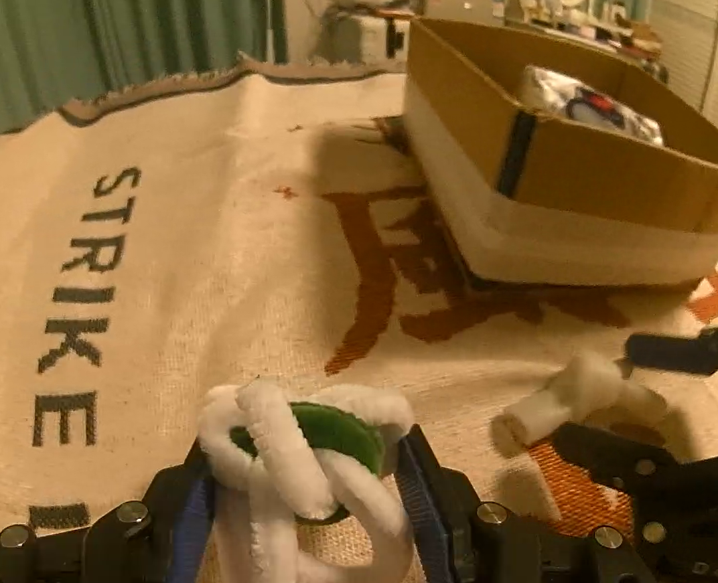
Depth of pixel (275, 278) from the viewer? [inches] ~8.5 in
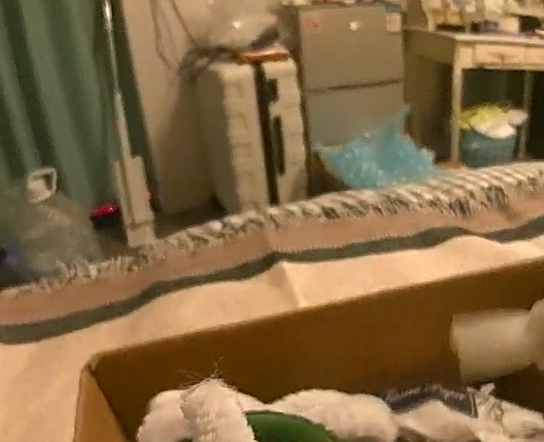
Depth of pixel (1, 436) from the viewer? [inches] ~9.7 in
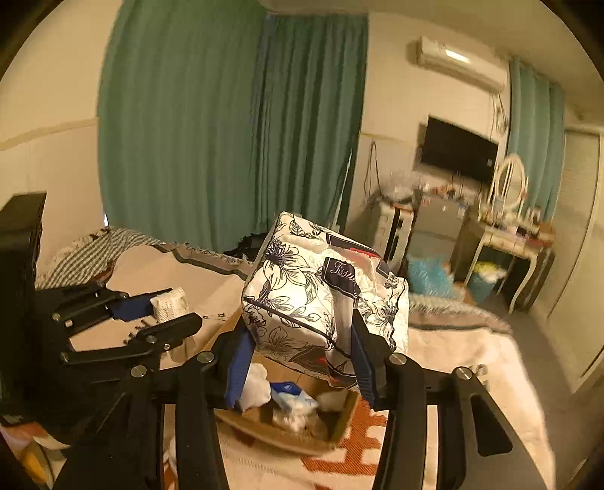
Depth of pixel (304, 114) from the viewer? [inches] ~70.6 in
